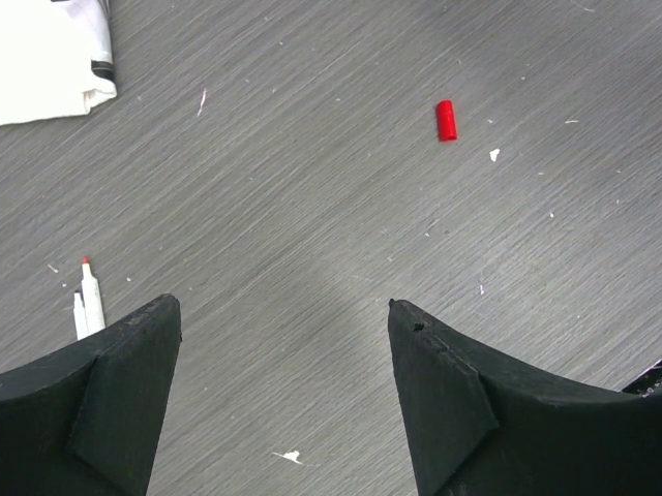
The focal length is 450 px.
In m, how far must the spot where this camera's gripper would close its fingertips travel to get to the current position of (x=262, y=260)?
0.206

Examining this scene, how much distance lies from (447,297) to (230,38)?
0.914ft

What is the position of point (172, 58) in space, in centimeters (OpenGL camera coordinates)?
(-13.7, 16.3, -37.3)

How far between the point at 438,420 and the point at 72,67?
1.285 feet

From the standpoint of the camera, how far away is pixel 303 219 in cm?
35.5

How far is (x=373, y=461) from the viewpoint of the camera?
13.07 inches

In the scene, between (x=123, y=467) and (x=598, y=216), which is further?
(x=598, y=216)

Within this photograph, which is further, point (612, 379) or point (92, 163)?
point (92, 163)

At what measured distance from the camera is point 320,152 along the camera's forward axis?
0.362m

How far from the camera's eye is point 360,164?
1.182 feet

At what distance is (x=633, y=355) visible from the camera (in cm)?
34.2

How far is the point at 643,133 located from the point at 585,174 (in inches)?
2.13

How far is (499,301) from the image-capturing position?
1.138ft

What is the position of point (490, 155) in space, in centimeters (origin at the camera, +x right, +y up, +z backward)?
(12.4, 7.2, -36.1)

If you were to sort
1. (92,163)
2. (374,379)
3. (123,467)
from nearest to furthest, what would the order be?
(123,467)
(374,379)
(92,163)

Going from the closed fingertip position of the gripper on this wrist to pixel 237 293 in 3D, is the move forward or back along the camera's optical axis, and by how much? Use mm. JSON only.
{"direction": "forward", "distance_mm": 199}

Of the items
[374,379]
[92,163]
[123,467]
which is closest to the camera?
[123,467]

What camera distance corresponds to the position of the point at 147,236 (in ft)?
1.159

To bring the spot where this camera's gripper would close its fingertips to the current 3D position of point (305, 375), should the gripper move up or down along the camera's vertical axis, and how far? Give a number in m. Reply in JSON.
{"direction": "down", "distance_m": 0.079}

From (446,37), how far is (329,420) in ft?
1.043

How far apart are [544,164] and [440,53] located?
0.122 meters

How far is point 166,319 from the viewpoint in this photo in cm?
12.7

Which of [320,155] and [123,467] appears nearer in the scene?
[123,467]

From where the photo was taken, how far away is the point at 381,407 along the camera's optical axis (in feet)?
1.105

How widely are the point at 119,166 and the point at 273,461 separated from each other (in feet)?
0.877

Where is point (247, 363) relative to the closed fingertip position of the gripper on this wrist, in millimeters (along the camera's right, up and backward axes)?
(-48, -70, -192)

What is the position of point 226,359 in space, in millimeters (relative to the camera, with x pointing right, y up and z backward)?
(-82, -87, -341)
